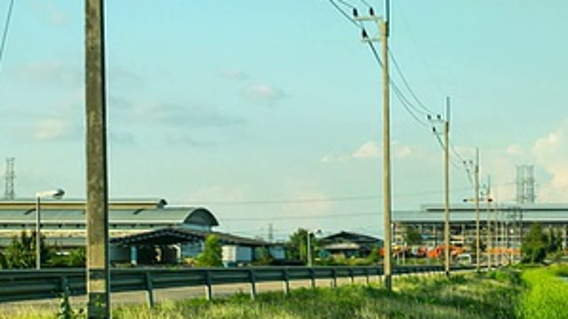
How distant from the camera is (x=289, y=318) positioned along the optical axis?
16.8m

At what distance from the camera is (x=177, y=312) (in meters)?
16.9

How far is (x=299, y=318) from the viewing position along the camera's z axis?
1728cm

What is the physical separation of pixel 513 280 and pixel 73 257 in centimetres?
2935

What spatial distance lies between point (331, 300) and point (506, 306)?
10.9 m

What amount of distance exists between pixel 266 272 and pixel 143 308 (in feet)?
33.0

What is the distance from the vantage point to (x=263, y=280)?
27.9 metres

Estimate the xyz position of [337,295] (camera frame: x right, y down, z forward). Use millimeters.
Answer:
(1377, 3507, 25522)

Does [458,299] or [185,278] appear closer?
[185,278]

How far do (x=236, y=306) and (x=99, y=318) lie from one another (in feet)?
20.4

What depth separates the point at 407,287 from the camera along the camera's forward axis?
36.0 metres

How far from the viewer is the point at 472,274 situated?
213 ft

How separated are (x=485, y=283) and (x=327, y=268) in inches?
643

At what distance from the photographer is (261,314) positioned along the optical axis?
1734 centimetres

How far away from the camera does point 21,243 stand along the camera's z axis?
69.9 metres

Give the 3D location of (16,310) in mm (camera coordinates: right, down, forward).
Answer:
(-4473, 2541, 17088)

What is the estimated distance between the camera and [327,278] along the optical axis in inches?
1395

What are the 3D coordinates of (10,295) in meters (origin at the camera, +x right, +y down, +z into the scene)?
(-4.01, 2.01, 15.01)

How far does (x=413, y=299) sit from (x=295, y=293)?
14.1 ft
